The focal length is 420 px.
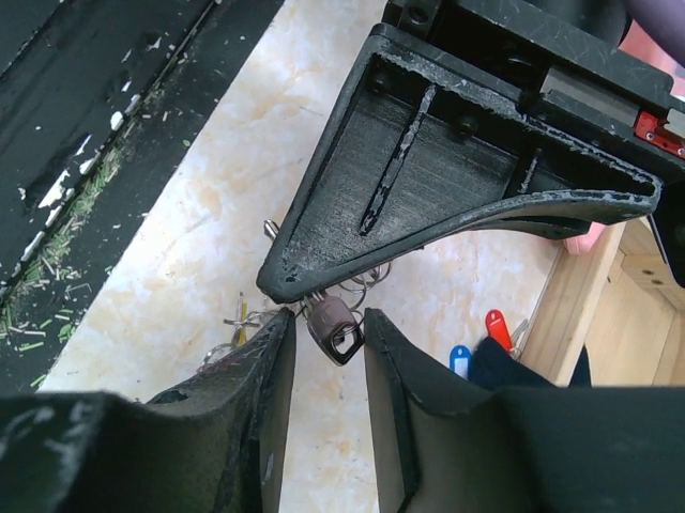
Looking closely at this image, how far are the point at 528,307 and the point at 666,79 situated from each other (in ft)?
1.108

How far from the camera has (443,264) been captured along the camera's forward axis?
377 mm

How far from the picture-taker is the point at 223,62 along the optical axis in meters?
0.306

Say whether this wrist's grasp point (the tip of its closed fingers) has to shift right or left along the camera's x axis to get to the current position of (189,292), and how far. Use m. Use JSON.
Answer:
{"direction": "left", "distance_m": 0.099}

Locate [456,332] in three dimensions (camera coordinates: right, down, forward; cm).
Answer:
(10.4, 6.6, 38.1)

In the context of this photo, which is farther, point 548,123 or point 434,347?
point 434,347

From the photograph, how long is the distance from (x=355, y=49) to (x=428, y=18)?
255mm

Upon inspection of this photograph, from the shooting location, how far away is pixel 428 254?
0.370 m

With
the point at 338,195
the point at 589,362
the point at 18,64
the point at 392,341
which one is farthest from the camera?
the point at 589,362

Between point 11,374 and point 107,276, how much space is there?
7.7cm

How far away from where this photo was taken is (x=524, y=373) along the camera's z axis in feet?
1.220

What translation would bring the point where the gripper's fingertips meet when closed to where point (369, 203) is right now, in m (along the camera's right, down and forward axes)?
(0.012, -0.038, -0.018)

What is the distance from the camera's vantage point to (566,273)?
0.421m

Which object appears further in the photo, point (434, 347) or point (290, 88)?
point (434, 347)

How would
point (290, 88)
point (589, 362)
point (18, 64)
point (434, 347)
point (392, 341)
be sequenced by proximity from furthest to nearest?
point (589, 362) → point (434, 347) → point (290, 88) → point (18, 64) → point (392, 341)

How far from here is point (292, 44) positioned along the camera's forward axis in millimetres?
321

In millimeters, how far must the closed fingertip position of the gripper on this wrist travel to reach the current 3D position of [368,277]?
196

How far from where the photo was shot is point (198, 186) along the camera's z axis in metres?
0.286

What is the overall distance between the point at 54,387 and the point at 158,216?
119 millimetres

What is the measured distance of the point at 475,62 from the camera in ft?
0.425

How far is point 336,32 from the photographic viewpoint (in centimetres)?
33.8

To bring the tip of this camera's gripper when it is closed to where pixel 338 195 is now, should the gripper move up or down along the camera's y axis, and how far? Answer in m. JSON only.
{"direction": "up", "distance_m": 0.041}

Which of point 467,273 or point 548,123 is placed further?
point 467,273

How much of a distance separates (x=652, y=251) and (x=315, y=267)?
0.480 m

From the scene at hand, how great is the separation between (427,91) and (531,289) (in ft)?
1.171

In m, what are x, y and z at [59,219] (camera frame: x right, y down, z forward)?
(-0.176, -0.025, 0.258)

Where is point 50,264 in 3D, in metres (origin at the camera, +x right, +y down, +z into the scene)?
(-0.182, 0.003, 0.260)
